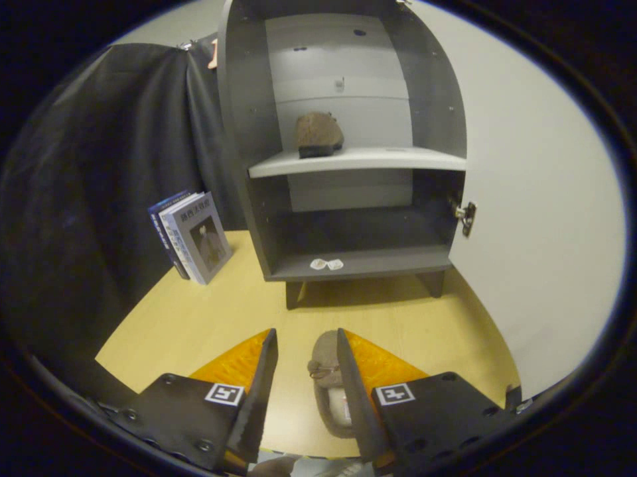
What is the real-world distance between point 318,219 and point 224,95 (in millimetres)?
386

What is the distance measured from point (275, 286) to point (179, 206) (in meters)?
0.315

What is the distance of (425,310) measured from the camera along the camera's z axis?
1.197 feet

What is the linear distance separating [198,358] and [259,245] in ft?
0.900

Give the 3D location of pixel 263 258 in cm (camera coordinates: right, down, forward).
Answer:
(-8.5, 3.4, 32.8)

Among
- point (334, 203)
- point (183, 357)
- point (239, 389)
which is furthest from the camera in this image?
point (334, 203)

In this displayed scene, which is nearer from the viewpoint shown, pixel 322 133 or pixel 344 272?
pixel 322 133

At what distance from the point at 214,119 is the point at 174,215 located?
1.800 ft

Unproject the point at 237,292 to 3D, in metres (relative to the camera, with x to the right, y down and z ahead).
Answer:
(-0.188, 0.142, 0.463)

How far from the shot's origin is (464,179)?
0.282 metres

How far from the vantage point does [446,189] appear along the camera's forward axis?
35.6 cm

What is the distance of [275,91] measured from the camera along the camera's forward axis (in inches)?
16.39

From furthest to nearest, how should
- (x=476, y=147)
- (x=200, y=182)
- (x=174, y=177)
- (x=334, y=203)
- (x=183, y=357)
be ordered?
(x=200, y=182) > (x=174, y=177) > (x=334, y=203) > (x=183, y=357) > (x=476, y=147)

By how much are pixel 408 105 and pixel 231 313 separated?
70.7cm

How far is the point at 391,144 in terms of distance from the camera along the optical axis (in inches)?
19.31

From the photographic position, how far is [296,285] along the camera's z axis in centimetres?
41.3

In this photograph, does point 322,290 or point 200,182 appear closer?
point 322,290

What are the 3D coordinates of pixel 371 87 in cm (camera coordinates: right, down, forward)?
(13.6, -43.6, 40.5)

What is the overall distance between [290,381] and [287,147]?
22.52 inches

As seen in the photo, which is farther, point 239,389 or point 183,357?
point 183,357

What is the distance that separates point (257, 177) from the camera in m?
0.305

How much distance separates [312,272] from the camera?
342mm

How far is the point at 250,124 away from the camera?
26.8cm
